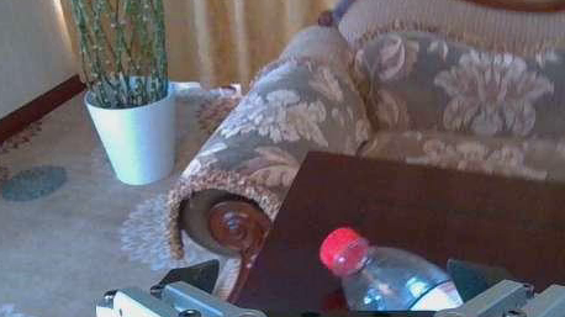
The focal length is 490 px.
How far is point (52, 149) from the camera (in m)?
2.085
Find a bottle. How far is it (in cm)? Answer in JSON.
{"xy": [384, 279], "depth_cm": 30.1}
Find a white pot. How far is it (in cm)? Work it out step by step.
Pixel: (137, 135)
Edges: (101, 140), (176, 131)
Apparent span = √((176 - 101)² + (140 - 131)²) = 76 px
True span ≈ 27.5 cm
Distance = focal length × true span / apparent span = 490 × 27.5 / 76 = 177.3 cm
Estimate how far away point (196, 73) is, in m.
2.440
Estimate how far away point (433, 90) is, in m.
1.332
